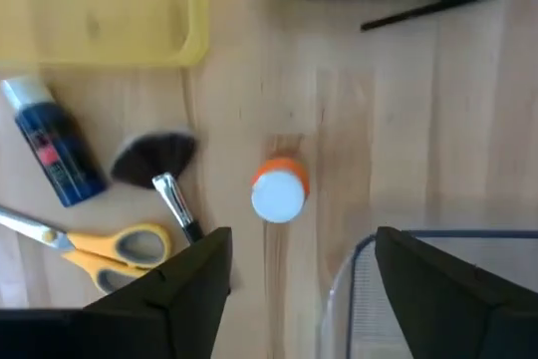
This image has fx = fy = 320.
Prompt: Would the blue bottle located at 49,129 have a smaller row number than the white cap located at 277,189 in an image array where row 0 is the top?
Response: Yes

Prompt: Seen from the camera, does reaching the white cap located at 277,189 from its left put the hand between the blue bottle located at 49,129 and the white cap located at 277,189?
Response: Yes

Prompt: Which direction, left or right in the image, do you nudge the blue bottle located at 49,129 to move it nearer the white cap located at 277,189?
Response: Right

